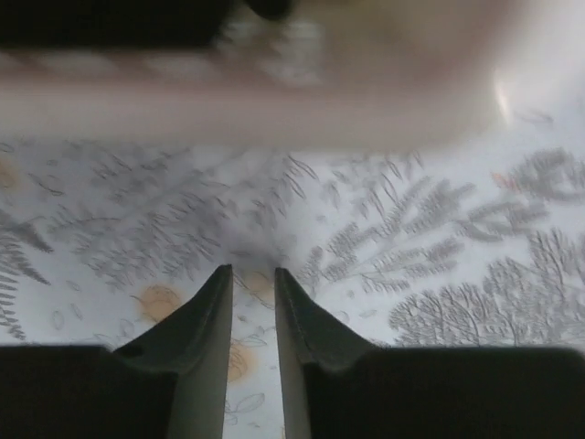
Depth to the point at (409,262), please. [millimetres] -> Around 143 millimetres.
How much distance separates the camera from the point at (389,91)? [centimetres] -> Looks like 11.6 centimetres.
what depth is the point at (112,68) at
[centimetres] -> About 11.8 centimetres.
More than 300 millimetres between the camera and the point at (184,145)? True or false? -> False
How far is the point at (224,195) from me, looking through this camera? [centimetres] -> Maybe 13.6 centimetres.
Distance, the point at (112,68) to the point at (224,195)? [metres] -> The distance is about 0.053 metres.
